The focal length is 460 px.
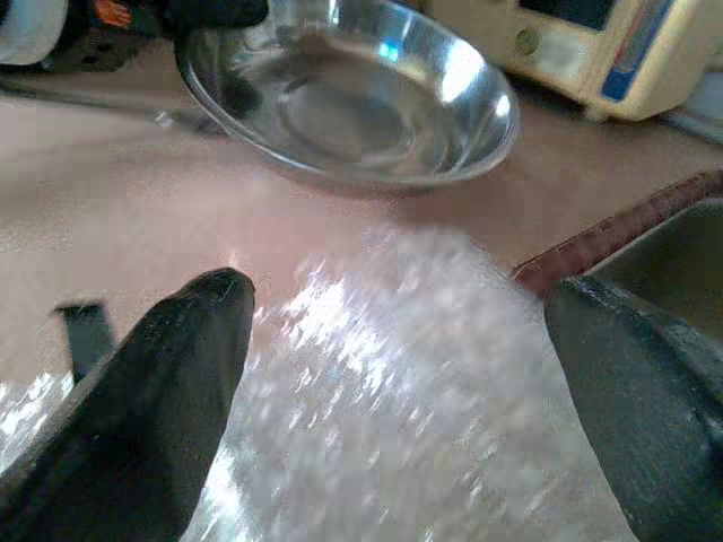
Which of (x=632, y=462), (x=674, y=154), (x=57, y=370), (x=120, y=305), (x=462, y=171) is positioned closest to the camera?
(x=632, y=462)

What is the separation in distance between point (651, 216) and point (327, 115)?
0.206m

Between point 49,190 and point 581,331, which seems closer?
point 581,331

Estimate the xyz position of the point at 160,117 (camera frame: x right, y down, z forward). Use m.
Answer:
(-0.119, -0.089, 0.268)

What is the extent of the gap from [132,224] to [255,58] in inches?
4.68

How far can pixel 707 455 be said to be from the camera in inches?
2.21

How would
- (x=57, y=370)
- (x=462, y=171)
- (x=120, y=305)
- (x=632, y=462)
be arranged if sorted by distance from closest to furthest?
1. (x=632, y=462)
2. (x=57, y=370)
3. (x=120, y=305)
4. (x=462, y=171)

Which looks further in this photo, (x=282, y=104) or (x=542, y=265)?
(x=282, y=104)

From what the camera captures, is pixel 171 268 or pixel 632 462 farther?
pixel 171 268

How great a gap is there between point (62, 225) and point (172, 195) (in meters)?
0.048

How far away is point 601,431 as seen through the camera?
7.9 cm

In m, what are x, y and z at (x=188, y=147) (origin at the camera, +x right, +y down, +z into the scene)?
(-0.095, -0.066, 0.248)

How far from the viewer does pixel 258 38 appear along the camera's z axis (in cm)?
25.0

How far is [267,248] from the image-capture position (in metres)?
0.196

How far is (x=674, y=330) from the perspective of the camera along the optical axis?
69mm

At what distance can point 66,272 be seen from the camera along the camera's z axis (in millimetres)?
174

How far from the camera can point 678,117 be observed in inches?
14.35

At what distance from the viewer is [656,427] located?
0.065 meters

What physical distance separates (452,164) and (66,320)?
18.9cm

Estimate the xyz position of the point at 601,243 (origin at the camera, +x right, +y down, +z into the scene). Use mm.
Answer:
(131, -13, 244)

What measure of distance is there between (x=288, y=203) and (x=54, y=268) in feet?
0.334

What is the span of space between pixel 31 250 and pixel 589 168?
0.312 m

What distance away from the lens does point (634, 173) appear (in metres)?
0.299
